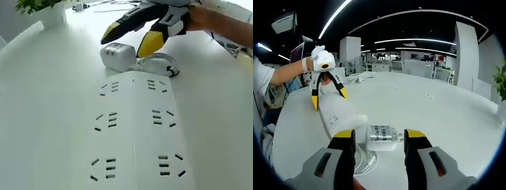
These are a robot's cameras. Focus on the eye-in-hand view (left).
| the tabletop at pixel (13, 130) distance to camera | 18 cm. |
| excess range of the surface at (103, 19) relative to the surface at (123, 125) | 43 cm. |
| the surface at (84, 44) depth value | 36 cm. |
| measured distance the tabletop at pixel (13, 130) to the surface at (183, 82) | 28 cm. |
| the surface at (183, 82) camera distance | 21 cm. |
